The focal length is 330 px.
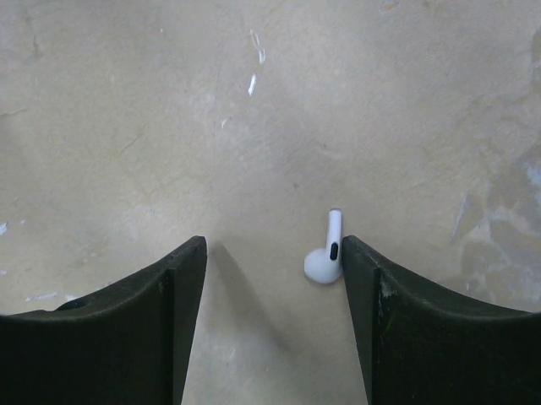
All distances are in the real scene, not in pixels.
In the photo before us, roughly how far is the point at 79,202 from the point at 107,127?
41 millimetres

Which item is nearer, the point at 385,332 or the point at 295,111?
the point at 385,332

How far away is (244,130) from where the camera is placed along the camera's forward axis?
160 millimetres

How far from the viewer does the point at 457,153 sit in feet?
0.491

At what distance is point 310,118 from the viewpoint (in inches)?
6.18

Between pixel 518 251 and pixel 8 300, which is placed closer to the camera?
pixel 518 251

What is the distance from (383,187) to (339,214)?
0.024 meters

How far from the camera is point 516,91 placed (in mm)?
147

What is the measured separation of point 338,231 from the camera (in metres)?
0.153

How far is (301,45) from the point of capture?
15.8cm

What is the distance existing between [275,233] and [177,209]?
4.9cm

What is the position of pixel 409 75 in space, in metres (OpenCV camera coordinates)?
(0.062, -0.061, 0.153)

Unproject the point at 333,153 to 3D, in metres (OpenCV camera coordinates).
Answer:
(0.027, -0.025, 0.156)

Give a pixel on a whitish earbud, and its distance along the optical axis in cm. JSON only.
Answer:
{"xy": [326, 253], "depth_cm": 15.4}

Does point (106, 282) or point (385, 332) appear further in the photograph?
point (106, 282)

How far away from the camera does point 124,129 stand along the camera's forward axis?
167 mm

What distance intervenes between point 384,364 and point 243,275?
0.082 m

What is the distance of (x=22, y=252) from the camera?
0.172m
